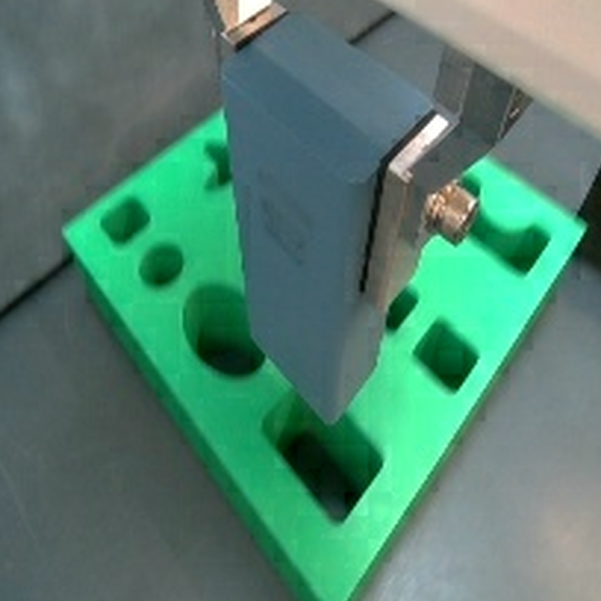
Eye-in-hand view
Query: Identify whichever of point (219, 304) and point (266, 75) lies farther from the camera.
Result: point (219, 304)
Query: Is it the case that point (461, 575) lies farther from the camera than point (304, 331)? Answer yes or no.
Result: yes
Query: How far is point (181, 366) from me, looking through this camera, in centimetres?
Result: 24.0 cm
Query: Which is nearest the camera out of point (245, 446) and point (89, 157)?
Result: point (245, 446)
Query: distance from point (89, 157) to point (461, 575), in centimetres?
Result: 32.4 cm
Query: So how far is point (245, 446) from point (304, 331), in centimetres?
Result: 7.7 cm
